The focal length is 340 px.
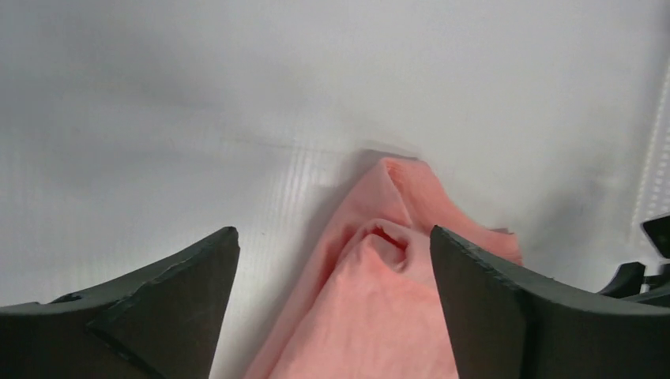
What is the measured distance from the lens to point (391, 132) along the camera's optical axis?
24.4 cm

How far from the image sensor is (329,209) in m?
0.236

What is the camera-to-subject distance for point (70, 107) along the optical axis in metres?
0.161

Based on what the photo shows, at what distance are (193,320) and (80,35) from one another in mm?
145

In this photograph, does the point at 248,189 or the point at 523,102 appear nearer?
the point at 248,189

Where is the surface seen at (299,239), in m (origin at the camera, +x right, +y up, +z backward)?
(-0.028, -0.032, -0.231)

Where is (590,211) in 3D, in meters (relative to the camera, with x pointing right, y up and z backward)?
(0.290, -0.022, -0.393)

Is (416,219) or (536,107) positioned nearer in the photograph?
(416,219)

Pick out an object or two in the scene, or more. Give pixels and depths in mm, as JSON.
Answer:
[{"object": "pink cloth", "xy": [379, 316], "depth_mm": 277}]

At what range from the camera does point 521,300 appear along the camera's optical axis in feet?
0.252

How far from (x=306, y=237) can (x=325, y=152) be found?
0.058 m

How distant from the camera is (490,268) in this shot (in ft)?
0.314

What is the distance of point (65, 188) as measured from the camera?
16.7 centimetres

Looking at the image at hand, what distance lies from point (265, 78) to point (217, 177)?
0.063 m

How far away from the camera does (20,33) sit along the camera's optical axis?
147mm

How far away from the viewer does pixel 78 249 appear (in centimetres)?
17.5

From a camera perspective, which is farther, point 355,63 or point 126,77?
point 355,63

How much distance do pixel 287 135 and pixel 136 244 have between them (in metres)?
0.105
